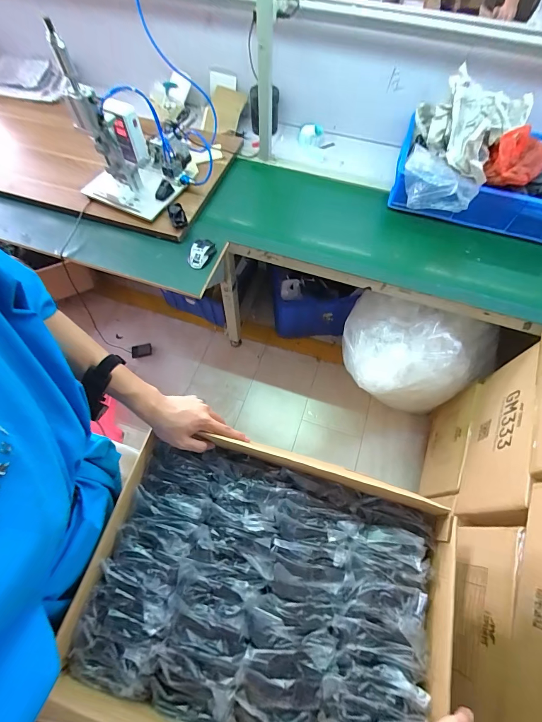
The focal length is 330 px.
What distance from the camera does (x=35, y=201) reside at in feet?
3.869

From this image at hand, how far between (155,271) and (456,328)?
1093mm

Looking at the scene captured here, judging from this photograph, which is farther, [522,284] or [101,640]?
[522,284]

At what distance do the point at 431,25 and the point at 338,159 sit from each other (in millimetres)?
459

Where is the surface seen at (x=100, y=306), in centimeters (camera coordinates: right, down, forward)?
(-100.1, -32.0, 194.9)

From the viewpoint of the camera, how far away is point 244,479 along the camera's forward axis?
0.565 metres

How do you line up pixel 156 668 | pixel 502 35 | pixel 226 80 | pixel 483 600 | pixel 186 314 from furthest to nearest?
1. pixel 186 314
2. pixel 226 80
3. pixel 502 35
4. pixel 483 600
5. pixel 156 668

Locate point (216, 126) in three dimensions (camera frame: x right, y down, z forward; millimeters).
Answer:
(-220, -954, 1352)

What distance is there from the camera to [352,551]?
1.703 ft

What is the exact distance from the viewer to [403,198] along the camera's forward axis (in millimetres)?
1165

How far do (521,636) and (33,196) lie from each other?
1803 millimetres

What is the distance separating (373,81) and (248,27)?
0.479 m

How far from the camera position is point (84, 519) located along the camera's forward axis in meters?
0.474

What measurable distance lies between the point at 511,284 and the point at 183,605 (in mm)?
1302

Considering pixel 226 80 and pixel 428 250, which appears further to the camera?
pixel 226 80

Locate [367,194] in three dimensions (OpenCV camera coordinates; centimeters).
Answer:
(37.0, -64.0, 127.7)

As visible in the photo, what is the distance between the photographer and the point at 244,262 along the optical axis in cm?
182.1

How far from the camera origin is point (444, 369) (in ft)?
3.834

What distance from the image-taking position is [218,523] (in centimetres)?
53.5

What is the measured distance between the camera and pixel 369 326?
3.958 feet

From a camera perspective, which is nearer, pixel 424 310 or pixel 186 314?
pixel 424 310

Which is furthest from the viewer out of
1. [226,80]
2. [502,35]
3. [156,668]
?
[226,80]

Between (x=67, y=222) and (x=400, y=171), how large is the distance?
1184 millimetres
